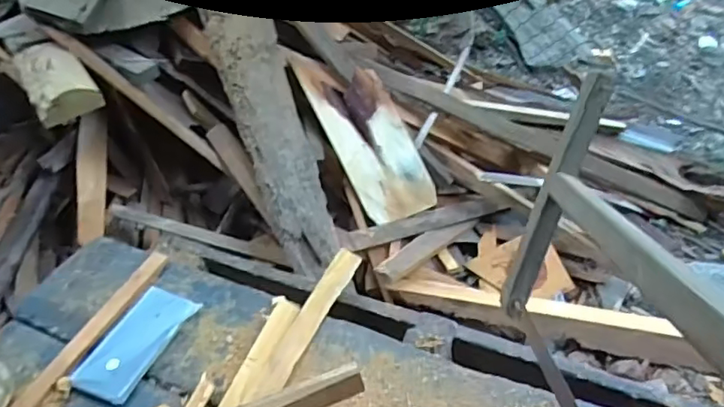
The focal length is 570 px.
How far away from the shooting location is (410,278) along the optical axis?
1.366 meters

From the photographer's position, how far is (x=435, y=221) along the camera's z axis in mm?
1503

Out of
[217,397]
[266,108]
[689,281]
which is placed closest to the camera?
[689,281]

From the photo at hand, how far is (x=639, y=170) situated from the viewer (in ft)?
5.393

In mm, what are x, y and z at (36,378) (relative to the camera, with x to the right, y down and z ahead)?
(-438, 236, 767)

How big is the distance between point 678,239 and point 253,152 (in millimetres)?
1164

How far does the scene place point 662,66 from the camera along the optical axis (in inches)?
87.27

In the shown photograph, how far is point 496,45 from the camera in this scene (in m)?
2.459

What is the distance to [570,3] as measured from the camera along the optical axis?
103.37 inches

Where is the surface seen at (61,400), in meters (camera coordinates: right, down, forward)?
(-0.395, 0.259, 0.748)

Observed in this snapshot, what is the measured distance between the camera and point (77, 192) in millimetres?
1507

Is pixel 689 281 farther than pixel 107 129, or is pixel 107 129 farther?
pixel 107 129

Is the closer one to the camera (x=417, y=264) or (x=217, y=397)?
(x=217, y=397)

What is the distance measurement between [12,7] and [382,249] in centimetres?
115.2

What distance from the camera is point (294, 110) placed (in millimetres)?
1386

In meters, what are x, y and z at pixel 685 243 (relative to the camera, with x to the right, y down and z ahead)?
(0.873, 0.108, 1.537)

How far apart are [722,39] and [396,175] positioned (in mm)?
1651

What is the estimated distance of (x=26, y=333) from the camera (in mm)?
841

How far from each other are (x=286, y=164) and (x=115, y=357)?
68.6cm

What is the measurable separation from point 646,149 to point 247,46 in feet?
3.981

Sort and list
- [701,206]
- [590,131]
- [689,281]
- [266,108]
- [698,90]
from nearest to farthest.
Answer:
1. [689,281]
2. [590,131]
3. [266,108]
4. [701,206]
5. [698,90]

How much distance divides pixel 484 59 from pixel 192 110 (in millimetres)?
1442

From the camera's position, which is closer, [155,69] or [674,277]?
[674,277]
